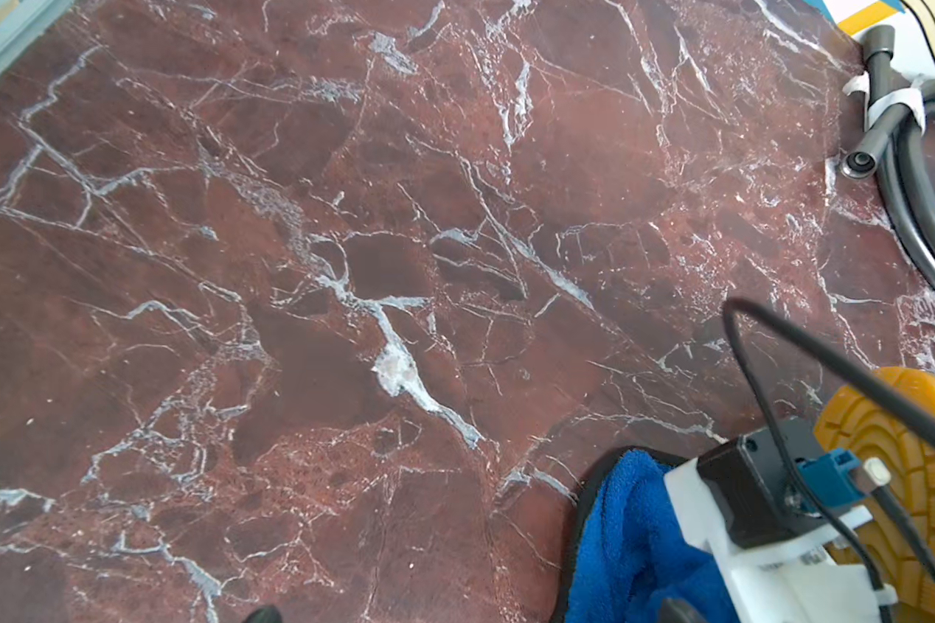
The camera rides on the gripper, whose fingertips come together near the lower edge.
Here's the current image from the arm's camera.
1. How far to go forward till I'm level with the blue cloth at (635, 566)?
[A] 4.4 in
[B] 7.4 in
A
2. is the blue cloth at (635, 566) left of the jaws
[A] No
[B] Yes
A
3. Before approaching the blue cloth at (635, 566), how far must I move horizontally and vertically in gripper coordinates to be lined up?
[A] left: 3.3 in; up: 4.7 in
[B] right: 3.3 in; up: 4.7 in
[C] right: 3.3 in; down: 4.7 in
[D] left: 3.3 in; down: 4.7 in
C
